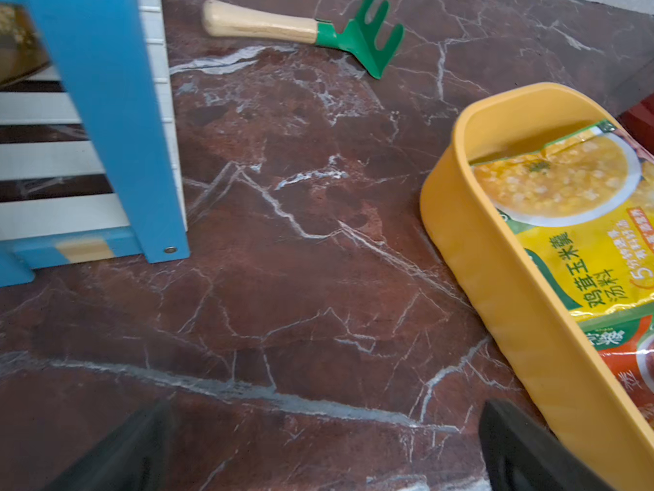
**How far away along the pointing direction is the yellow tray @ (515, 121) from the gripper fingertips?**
19.1 centimetres

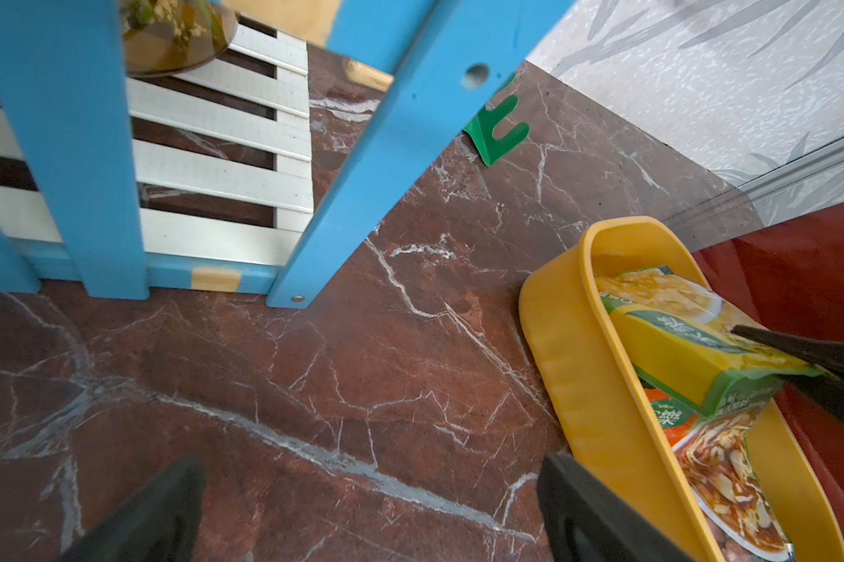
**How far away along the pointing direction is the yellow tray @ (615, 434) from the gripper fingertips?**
7.6 centimetres

